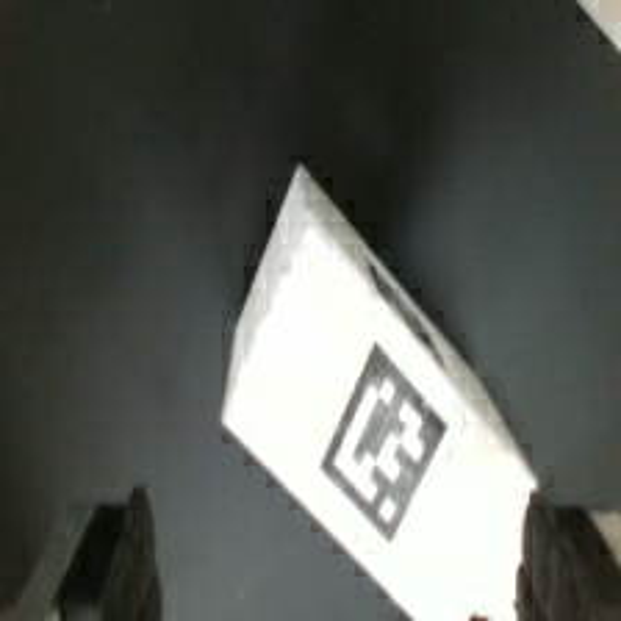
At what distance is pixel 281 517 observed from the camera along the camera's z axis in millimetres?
128

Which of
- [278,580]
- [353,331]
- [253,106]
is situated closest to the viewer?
[353,331]

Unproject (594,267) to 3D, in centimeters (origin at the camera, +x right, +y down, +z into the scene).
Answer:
(7.7, -0.6, 12.1)

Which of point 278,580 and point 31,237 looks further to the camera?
point 278,580

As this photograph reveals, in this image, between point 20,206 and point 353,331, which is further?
point 20,206

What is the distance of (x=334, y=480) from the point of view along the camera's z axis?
3.62 inches

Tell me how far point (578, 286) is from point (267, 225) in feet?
0.282

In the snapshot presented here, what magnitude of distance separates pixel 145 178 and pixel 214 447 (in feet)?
0.146

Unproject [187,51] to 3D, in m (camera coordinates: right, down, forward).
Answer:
(-0.030, -0.034, 0.104)

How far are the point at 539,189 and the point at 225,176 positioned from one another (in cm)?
8.2

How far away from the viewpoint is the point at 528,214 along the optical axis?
117 millimetres

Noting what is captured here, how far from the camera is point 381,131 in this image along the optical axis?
111 millimetres

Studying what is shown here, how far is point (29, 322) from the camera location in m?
0.113

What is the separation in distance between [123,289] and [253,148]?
0.129 feet

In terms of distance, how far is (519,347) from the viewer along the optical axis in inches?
4.87

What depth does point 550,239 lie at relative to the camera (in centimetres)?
11.9

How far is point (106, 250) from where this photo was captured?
0.364 feet

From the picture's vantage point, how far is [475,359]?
0.405 feet

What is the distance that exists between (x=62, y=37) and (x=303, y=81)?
0.184 feet

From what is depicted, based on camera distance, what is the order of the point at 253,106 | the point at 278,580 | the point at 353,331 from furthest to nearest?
the point at 278,580 > the point at 253,106 > the point at 353,331

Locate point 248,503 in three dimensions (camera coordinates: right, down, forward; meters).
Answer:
(-0.019, 0.032, 0.126)
